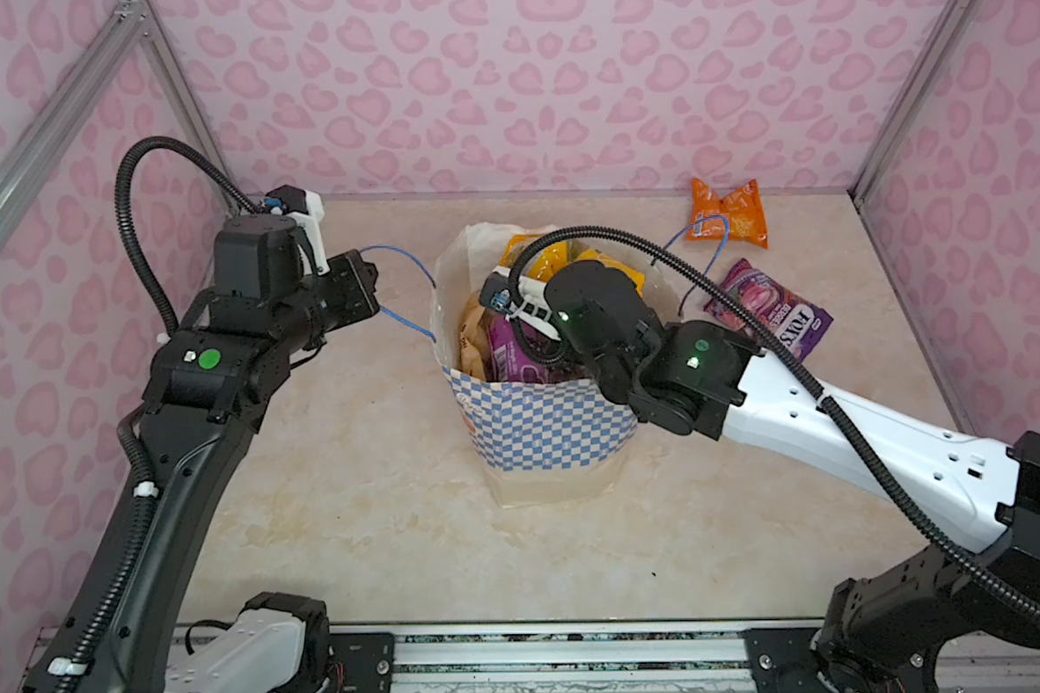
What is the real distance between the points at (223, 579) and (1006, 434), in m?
1.083
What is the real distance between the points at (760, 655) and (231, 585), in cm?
63.2
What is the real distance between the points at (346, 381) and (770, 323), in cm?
65.7
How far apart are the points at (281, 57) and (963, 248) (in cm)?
110.5
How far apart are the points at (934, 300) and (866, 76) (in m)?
0.387
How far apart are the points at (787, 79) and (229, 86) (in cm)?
91.4
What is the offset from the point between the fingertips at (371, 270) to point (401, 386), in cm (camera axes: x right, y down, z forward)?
-0.9, 18.0, 25.0
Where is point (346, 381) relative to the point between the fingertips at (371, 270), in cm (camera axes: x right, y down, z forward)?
-9.3, 17.3, 25.5
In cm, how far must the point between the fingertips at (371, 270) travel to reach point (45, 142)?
39.5
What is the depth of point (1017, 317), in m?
0.911
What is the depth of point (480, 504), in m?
0.872
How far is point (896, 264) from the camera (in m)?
1.183
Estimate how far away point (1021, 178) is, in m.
0.906
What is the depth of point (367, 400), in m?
0.966
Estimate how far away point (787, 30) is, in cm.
102.2
